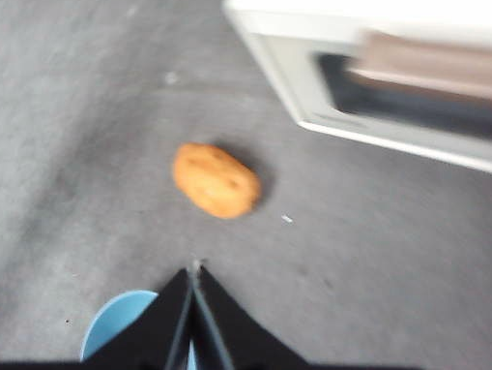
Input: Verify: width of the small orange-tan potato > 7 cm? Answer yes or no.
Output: no
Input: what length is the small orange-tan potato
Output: Maybe 9.2 cm.
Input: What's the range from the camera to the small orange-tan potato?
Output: The depth is 39.9 cm.
